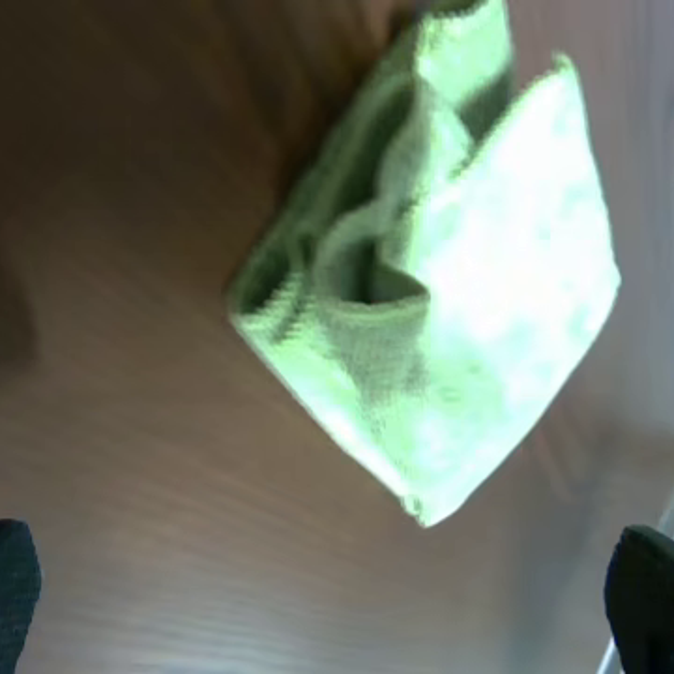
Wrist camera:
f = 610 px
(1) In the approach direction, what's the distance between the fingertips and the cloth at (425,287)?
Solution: 7.2 centimetres or so.
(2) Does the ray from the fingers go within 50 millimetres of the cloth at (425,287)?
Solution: yes
